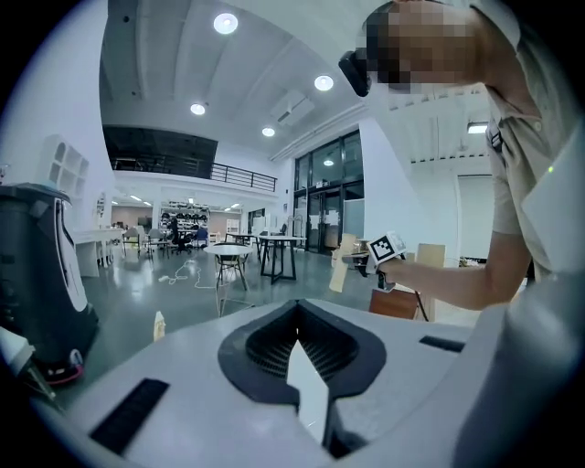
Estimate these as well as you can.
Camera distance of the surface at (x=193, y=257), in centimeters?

About 343.2 centimeters from the camera.

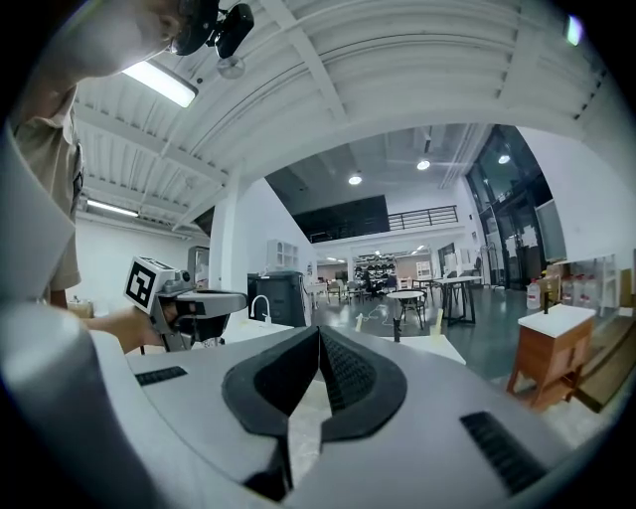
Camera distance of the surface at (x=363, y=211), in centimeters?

About 767.4 centimeters from the camera.

